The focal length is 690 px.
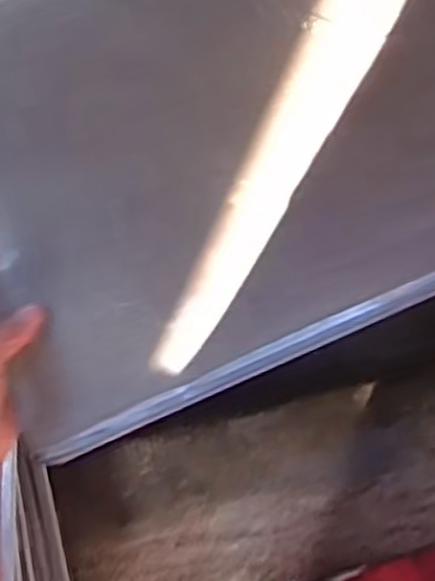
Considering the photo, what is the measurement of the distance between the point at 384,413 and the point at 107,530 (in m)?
0.234

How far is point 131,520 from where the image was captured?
595mm

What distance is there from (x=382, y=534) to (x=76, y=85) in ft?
1.353

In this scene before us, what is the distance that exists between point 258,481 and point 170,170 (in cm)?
26.0

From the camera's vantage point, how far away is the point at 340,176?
0.479 meters

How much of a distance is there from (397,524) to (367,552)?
0.030m

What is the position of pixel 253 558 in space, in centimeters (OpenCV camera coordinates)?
(2.9, 19.5, 58.3)

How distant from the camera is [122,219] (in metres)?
0.478

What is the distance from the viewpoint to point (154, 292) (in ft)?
1.546

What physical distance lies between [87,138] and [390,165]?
0.705 feet

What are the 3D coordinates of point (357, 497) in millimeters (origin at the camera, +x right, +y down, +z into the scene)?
(111, 154, 584)

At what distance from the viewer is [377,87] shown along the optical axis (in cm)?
47.7

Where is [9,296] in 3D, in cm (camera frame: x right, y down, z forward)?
(-13.6, 0.0, 47.3)

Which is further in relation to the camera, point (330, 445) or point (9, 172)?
point (330, 445)

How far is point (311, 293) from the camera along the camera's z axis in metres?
0.482

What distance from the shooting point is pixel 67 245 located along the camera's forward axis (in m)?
0.478

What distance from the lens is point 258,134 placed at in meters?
0.485

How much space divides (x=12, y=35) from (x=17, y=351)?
22.4 cm

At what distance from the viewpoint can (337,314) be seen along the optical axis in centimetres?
46.9
